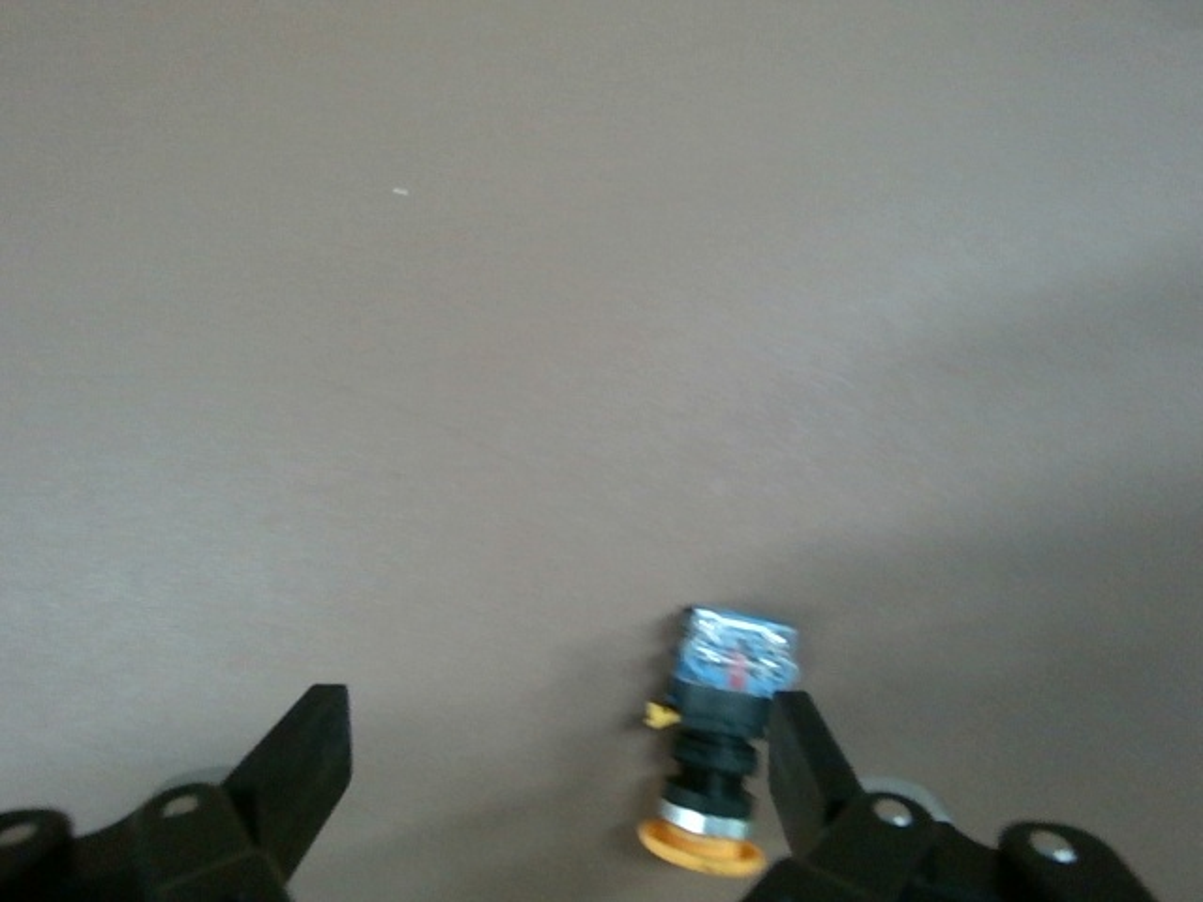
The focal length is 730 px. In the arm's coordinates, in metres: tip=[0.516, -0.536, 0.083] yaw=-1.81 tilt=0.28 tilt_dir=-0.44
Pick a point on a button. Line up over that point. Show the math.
Button: pixel (724, 739)
Where the gripper would land: (564, 686)
Offset right in the picture ≈ 0.050 m
Offset up in the picture ≈ -0.014 m
Picture right, in the arm's axes = (cos(yaw), sin(yaw)) = (cos(-1.81), sin(-1.81)) = (-0.237, -0.972)
Picture up, in the arm's axes = (-sin(yaw), cos(yaw)) = (0.972, -0.237)
Move = offset right × picture right + offset up × picture up = 0.050 × (-0.237, -0.972) + (-0.014) × (0.972, -0.237) = (-0.025, -0.045) m
Target = tip + move = (0.516, -0.536) + (-0.025, -0.045) = (0.491, -0.581) m
Length of the move = √((-0.025)² + (-0.045)²) = 0.051 m
Lined up before the move (within 0.02 m)? 0.051 ≥ 0.02, so no
